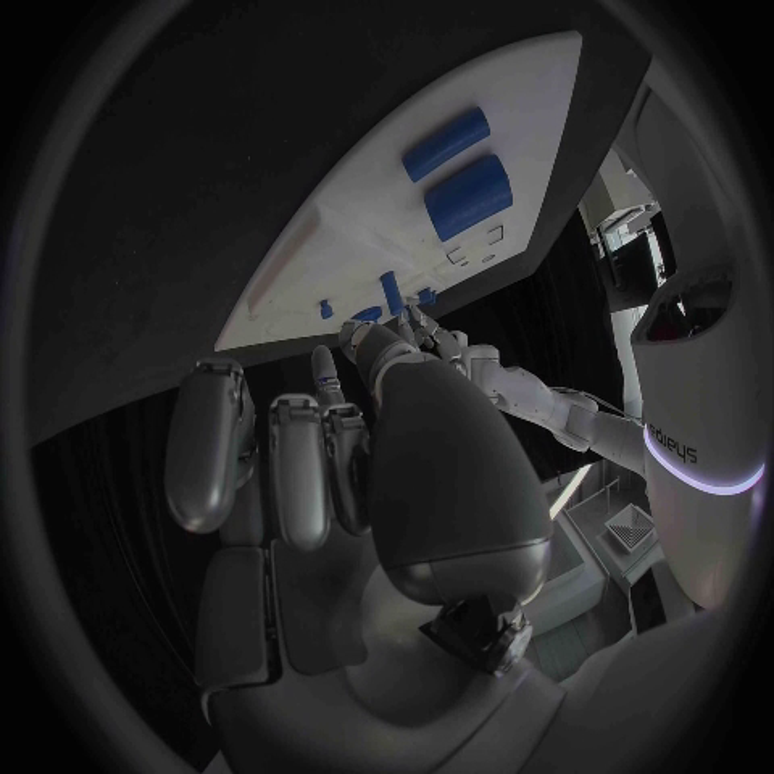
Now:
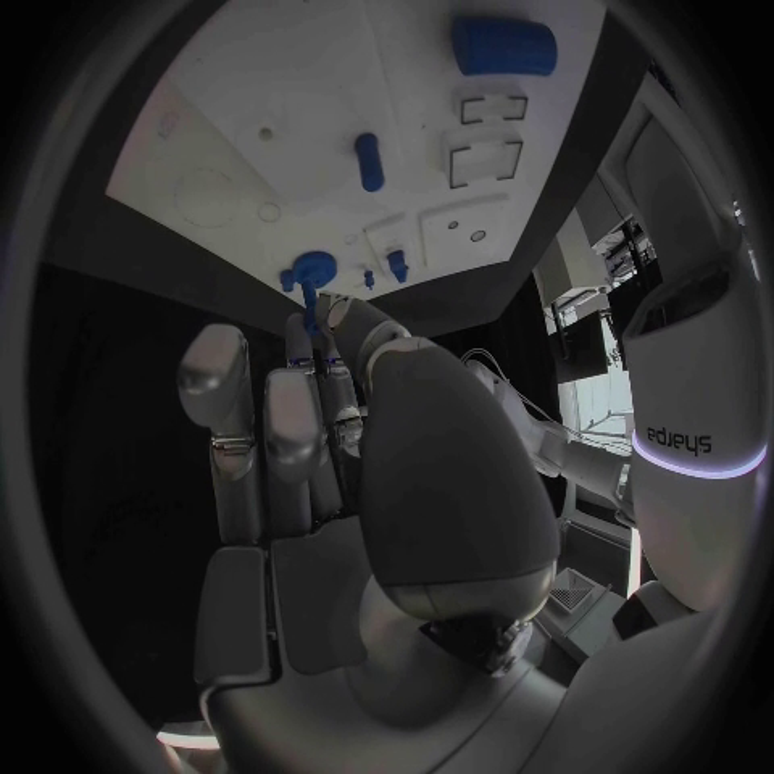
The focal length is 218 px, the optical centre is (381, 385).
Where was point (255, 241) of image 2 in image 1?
[323, 323]
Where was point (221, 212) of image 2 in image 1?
[298, 324]
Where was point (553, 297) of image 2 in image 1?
[598, 221]
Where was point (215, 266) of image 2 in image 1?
[295, 340]
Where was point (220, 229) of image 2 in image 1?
[298, 329]
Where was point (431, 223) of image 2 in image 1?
[447, 269]
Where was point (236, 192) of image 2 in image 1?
[307, 315]
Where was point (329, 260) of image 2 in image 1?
[376, 311]
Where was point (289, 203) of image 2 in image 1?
[343, 308]
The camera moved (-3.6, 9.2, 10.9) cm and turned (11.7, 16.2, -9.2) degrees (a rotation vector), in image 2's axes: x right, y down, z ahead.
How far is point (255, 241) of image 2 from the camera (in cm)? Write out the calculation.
Same point in image 1: (323, 323)
Lens distortion: too large to triangulate
Depth ~ 19.5 cm
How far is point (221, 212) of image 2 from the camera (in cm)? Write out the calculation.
Same point in image 1: (298, 324)
Lens distortion: too large to triangulate
Depth ~ 14.5 cm
